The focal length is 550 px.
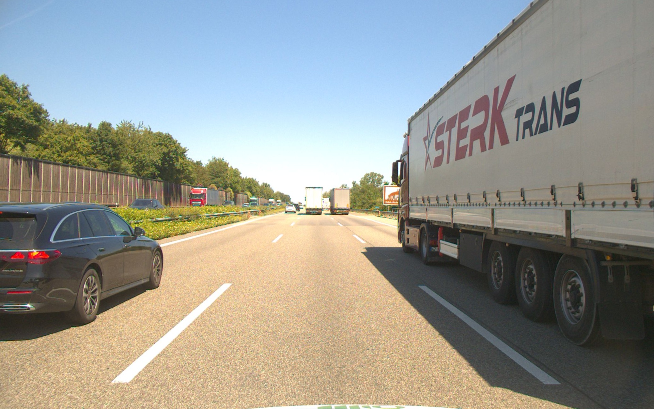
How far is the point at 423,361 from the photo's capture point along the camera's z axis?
215 inches

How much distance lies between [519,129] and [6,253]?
641 centimetres

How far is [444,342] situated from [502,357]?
0.70 meters

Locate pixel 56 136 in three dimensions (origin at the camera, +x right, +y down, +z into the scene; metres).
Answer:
(-37.20, -8.36, 74.14)

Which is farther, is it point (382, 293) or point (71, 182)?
point (71, 182)

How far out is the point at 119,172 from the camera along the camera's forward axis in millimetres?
79124

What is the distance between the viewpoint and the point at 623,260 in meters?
5.19

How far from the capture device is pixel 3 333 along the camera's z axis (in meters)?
4.99

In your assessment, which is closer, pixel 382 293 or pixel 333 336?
pixel 333 336

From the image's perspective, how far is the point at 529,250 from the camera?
25.2ft

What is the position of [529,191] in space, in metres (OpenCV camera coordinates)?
(2.61, -0.13, 7.27)

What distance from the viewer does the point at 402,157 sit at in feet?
58.5

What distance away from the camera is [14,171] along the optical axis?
50.4m

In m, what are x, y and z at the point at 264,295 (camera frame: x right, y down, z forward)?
(-1.15, 1.52, 9.28)

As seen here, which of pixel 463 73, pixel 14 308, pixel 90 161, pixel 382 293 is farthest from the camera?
pixel 90 161

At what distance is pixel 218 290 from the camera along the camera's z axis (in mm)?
9639

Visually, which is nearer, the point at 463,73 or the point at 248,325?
the point at 248,325

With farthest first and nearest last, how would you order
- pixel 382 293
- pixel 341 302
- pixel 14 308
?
pixel 382 293, pixel 341 302, pixel 14 308

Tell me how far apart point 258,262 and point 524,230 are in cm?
840

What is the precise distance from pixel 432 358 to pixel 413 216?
36.0 feet

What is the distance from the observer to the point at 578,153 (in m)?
6.00

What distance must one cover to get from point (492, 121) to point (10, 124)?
170 ft

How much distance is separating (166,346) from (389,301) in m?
3.88
